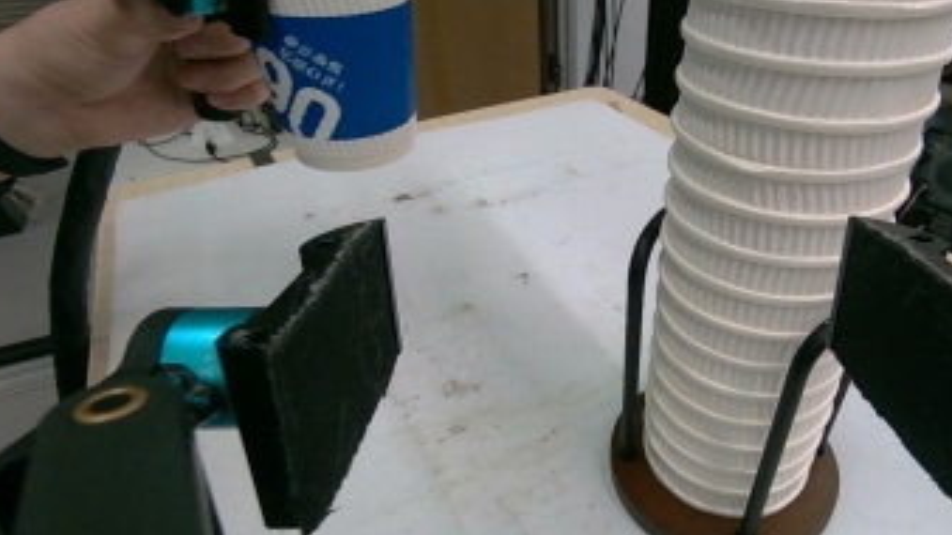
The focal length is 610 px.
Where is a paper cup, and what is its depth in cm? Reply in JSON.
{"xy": [336, 54], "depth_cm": 24.0}
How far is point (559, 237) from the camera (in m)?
0.482
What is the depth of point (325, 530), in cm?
27.4
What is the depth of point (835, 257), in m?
0.187
